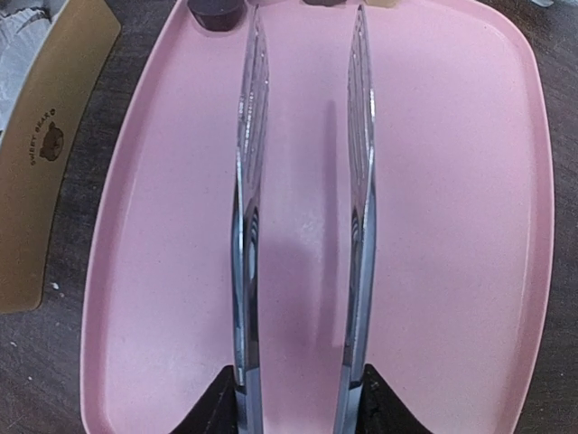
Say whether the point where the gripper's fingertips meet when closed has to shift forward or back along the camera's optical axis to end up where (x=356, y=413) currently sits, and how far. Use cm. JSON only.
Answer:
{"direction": "back", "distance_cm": 2.2}

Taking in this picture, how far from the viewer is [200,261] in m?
0.13

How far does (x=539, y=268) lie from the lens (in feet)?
0.40

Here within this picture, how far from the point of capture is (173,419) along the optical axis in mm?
116

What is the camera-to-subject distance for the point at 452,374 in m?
0.12

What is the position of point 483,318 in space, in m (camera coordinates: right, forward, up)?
(0.093, 0.124, -0.051)

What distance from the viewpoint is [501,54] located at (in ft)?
0.48

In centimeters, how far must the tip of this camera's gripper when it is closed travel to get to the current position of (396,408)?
3.8

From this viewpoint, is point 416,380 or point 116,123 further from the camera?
point 116,123

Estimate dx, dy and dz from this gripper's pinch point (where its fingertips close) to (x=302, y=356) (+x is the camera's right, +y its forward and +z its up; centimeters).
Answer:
(0.2, 3.1, -0.7)

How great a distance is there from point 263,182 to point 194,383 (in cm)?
9.7

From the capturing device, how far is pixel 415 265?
0.421 ft

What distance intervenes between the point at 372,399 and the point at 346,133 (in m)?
0.11

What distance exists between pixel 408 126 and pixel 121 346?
17.5 centimetres

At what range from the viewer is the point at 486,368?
0.392 feet

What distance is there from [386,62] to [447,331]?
138 millimetres

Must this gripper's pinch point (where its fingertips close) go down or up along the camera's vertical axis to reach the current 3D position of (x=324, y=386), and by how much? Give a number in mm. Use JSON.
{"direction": "down", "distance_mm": 21}

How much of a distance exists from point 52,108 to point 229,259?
0.395 feet

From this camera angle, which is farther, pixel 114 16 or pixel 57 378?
pixel 114 16

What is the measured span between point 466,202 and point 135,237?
0.16m

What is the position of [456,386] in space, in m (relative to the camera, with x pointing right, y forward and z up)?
(0.080, 0.119, -0.084)

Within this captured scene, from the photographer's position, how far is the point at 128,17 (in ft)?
0.50

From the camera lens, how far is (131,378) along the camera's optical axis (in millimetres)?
119

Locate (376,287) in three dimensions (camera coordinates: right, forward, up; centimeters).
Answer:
(3.6, 12.7, -3.2)

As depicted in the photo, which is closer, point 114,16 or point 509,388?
point 509,388
